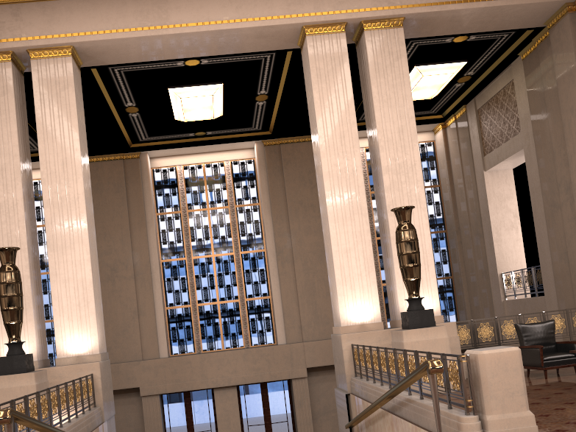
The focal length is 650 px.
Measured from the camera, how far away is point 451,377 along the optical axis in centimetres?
606

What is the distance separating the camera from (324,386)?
57.6 ft

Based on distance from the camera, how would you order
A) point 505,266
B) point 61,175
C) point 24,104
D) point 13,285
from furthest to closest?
point 505,266, point 24,104, point 61,175, point 13,285

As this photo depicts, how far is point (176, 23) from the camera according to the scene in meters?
11.3

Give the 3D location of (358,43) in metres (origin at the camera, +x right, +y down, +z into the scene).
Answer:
(1.28, -3.14, 12.32)

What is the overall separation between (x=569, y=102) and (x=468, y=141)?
5.02 metres

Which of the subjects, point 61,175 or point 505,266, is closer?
point 61,175

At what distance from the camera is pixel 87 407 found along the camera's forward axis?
30.9 feet

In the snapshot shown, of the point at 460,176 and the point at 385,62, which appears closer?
the point at 385,62

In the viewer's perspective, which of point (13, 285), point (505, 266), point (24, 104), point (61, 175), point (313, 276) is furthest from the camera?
point (313, 276)

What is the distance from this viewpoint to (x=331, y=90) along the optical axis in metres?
11.6

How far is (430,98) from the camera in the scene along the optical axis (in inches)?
646

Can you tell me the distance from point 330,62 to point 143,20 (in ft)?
10.8

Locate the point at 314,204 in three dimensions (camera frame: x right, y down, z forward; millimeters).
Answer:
(724, -311, 18108)

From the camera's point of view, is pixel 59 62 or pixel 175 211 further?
pixel 175 211

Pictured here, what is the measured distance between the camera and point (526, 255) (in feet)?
62.9

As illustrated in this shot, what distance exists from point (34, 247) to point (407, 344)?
6498 millimetres

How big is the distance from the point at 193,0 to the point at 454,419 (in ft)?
27.8

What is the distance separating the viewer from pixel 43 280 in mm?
17636

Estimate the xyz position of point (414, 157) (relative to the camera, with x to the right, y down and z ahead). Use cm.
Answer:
(219, -99, 1153)

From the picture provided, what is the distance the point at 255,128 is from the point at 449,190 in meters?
5.72

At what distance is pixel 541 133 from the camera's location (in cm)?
1375

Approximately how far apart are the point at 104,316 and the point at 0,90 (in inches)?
302
